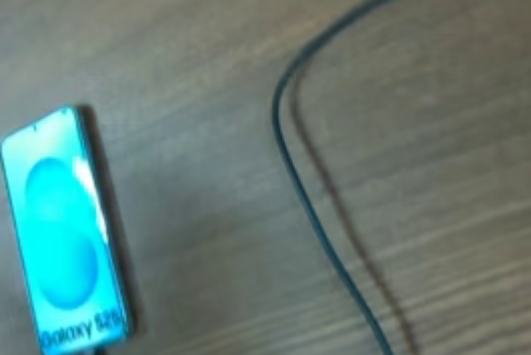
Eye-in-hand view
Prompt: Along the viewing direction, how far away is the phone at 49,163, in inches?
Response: approx. 15.9in

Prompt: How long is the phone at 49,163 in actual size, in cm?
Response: approx. 14.4cm

